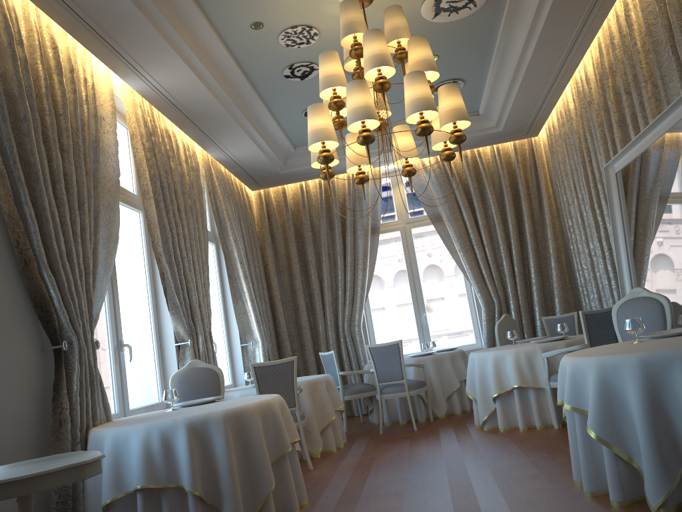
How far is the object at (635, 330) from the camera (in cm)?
406.0
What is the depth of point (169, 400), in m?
4.657
